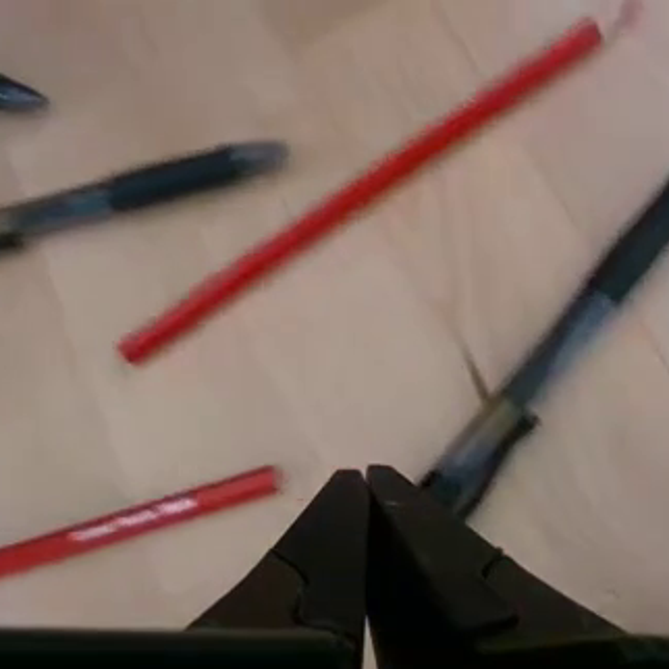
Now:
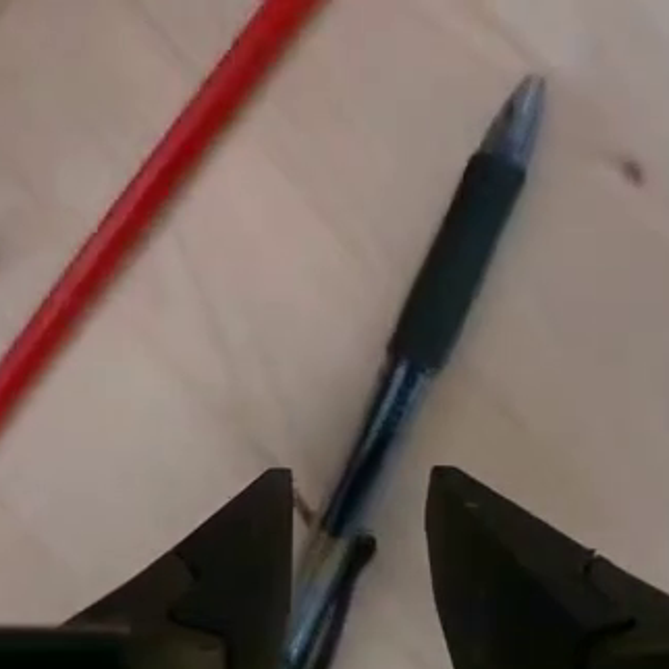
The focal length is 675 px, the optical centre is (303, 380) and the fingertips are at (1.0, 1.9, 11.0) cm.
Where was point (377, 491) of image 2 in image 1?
[546, 382]
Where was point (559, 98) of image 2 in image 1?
out of view
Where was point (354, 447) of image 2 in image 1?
[534, 349]
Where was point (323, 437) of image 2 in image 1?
[509, 338]
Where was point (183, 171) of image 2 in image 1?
[456, 139]
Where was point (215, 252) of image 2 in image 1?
[463, 196]
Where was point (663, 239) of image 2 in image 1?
out of view
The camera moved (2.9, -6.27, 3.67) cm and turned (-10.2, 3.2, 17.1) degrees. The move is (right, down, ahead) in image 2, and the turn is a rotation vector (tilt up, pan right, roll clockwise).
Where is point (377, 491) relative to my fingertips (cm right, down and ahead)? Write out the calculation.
In image 1: (546, 382)
Lens distortion: small
Corrected for the turn = (546, 382) rotated by (10.2, -3.2, -17.1) degrees = (482, 196)
Shift in y = 196 - 491 = -295 px
Pixels from centre = 196 - 380 = -184 px
Depth = (focal length * move down - pixels from centre * move ahead) / shift = (675 * (-6.27) - (-184) * 3.67) / (-295) = (-4232.25 - (-675.28)) / (-295) = -3556.97 / (-295) = 12.1 cm
Right of the camera = (x - centre x) * depth / focal length = (377 - 303) * 12.1 / 675 = 1.3 cm
Down from the camera = (y - centre y) * depth / focal length = (491 - 380) * 12.1 / 675 = 2.0 cm
Offset = (right, down, depth) - fingertips = (1.3, 2.0, 12.1) - (1.0, 1.9, 11.0) = (0.3, 0.1, 1.1) cm
Between the fingers? maybe
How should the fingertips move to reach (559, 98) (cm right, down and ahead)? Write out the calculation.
In image 1: out of view, so can't triangulate
Depth by eye ~ 11.6 cm
Right of the camera = (x - centre x) * depth / focal length = (559 - 303) * 11.6 / 675 = 4.4 cm
Down from the camera = (y - centre y) * depth / focal length = (98 - 380) * 11.6 / 675 = -4.8 cm
Offset = (right, down, depth) - fingertips = (4.4, -4.8, 11.6) - (1.0, 1.9, 11.0) = (3.4, -6.7, 0.6) cm
Between the fingers? no
